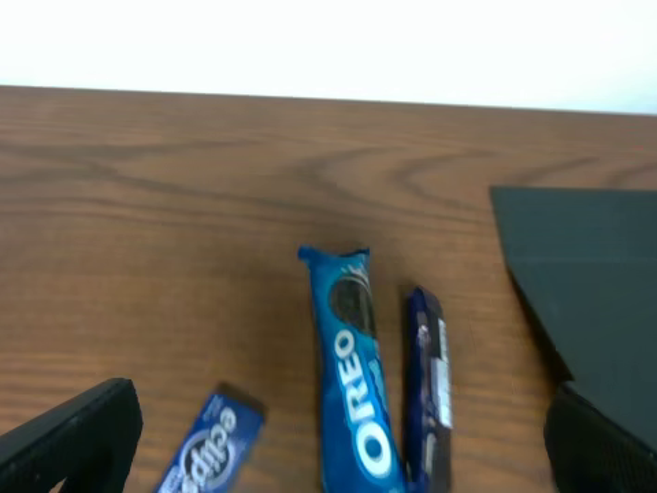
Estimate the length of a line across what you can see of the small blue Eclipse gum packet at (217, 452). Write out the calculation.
Actual size ≈ 3.7 cm
Opposite edges: (187, 435), (240, 465)
Size in the image = √((240 − 187)² + (465 − 435)²) = 61 px
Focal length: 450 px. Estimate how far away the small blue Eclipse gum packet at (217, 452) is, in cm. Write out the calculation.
Distance = focal length × actual size / size in the image = 450 × 3.7 / 61 = 27.3 cm
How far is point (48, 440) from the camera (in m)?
0.07
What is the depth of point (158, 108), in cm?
43.7
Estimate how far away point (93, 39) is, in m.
0.43
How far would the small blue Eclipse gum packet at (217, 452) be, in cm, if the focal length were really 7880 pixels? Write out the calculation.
Distance = focal length × actual size / size in the image = 7880 × 3.7 / 61 = 478.0 cm
